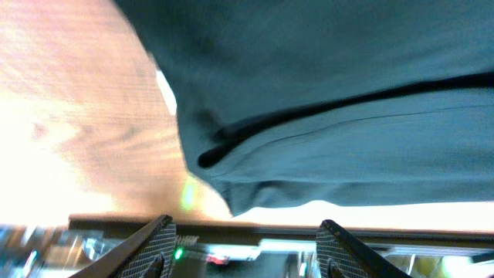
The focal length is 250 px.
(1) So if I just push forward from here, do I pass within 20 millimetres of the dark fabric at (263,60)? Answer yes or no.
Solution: No.
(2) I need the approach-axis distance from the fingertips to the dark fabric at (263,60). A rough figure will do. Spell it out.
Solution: Forty-three millimetres.
